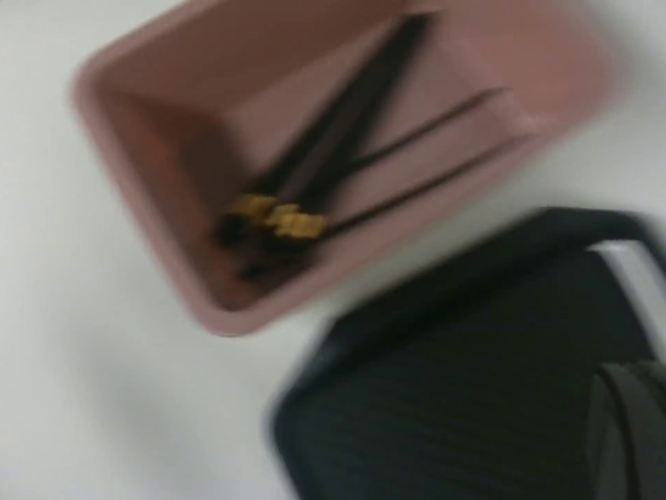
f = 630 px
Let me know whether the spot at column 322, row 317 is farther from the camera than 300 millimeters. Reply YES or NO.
YES

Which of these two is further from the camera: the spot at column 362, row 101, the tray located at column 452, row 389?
spot at column 362, row 101

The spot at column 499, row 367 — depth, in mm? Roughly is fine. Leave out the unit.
424

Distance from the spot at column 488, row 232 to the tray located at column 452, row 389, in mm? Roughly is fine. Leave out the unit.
118

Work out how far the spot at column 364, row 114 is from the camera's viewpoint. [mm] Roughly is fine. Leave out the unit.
504

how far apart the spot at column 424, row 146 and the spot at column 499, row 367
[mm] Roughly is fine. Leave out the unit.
179

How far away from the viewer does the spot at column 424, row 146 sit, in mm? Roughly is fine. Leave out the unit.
490

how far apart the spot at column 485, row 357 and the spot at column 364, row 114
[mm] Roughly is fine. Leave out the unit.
213

